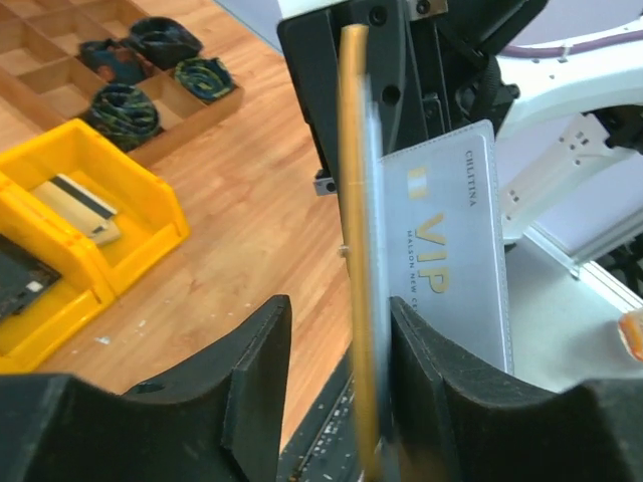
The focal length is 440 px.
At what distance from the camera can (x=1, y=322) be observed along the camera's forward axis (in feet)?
1.419

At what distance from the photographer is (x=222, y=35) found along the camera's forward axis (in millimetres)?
847

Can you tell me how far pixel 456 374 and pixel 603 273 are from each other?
1.046m

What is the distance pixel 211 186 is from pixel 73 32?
0.336 metres

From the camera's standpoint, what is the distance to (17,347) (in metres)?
0.396

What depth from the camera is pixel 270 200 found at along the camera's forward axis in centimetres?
66.7

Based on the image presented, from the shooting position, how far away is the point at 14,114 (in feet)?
1.880

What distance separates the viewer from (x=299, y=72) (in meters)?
0.196

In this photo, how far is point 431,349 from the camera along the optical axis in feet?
0.303

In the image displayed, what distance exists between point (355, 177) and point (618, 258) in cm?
281.5

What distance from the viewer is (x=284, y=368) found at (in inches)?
5.12

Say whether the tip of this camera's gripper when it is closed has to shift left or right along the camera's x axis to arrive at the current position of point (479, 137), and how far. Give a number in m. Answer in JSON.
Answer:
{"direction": "right", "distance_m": 0.042}

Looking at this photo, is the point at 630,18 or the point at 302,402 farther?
the point at 630,18

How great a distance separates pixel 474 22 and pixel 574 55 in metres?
0.149

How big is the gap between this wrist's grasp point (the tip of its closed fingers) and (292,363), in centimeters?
41.1

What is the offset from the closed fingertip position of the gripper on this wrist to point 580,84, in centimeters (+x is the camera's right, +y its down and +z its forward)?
(20.3, -14.5, 18.9)

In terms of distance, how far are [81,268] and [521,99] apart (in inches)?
16.85

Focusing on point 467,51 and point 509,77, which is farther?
point 509,77

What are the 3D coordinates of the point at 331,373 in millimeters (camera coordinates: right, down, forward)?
(12, 168, 550)

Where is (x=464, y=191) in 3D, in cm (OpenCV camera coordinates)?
(4.3, -1.5, 12.8)

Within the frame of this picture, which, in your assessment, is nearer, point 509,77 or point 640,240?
point 509,77

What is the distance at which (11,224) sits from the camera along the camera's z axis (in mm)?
453

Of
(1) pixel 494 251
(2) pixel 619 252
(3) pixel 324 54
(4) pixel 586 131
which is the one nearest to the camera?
(1) pixel 494 251

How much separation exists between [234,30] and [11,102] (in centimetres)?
44.5

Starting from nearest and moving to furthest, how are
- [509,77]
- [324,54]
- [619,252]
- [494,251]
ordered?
[494,251]
[324,54]
[509,77]
[619,252]

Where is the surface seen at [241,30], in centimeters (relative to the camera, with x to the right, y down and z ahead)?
(-16.1, -42.5, 88.3)

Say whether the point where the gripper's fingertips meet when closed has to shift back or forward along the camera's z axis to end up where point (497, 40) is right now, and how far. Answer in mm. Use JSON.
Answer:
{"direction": "forward", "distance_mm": 128}
